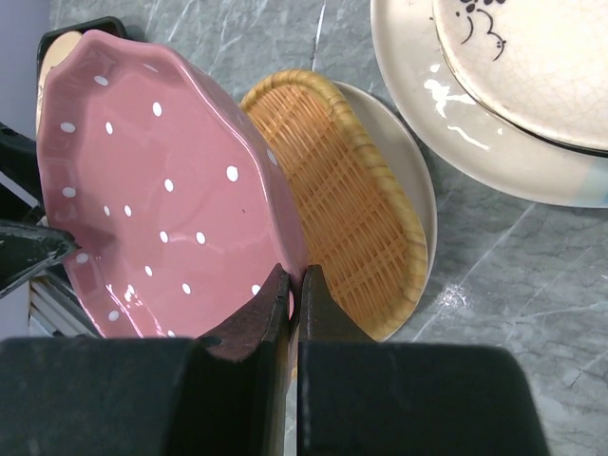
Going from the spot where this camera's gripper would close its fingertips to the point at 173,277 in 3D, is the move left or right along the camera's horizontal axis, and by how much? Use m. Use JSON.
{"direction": "left", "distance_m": 0.068}

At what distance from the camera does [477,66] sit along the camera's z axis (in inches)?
5.73

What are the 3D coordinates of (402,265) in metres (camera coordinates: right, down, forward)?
(0.054, 0.023, 0.222)

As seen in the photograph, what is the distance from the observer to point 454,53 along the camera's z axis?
149 millimetres

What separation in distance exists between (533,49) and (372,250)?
137 mm

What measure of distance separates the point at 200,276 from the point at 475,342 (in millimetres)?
169

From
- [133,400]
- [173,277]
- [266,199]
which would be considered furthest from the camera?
[173,277]

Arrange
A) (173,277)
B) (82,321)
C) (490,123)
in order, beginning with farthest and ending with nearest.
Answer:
1. (82,321)
2. (173,277)
3. (490,123)

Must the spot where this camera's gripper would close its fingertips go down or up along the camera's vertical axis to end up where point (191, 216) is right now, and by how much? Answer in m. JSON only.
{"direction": "up", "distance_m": 0.023}

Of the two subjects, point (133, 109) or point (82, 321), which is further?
point (82, 321)

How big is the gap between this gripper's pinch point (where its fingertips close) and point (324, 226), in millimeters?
118

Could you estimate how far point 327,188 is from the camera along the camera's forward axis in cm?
25.9

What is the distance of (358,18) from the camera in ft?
0.852

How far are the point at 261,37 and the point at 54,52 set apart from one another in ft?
1.142

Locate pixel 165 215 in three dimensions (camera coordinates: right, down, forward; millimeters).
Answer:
(-72, -5, 185)

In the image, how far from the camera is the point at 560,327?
0.665ft

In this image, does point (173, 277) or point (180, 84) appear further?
point (173, 277)

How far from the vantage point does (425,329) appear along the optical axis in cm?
24.8

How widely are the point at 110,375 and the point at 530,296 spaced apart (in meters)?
0.229

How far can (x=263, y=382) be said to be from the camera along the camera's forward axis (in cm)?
5.6

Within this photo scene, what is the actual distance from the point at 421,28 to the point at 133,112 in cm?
14.9

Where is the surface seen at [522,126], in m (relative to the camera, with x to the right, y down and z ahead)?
(0.077, -0.036, 0.136)

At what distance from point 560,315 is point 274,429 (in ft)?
0.641

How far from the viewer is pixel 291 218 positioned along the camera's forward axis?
0.439ft

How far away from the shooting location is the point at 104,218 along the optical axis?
0.726ft

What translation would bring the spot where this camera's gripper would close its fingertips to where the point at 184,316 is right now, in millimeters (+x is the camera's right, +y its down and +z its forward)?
(-63, 31, 52)

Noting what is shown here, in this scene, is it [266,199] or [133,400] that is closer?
[133,400]
